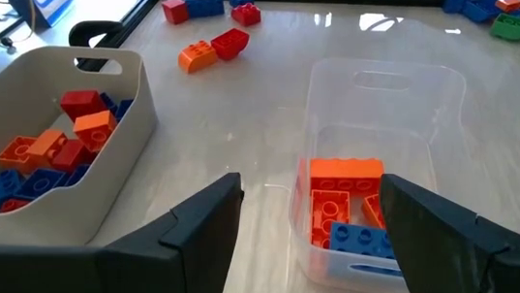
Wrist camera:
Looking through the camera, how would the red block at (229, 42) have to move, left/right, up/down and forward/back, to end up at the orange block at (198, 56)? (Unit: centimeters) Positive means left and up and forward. [4.1, -2.5, -1.8]
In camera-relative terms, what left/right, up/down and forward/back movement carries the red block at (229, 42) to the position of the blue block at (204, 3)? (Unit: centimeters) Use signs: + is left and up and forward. [5.4, 9.1, 8.3]
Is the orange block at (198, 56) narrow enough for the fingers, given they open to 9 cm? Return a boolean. True
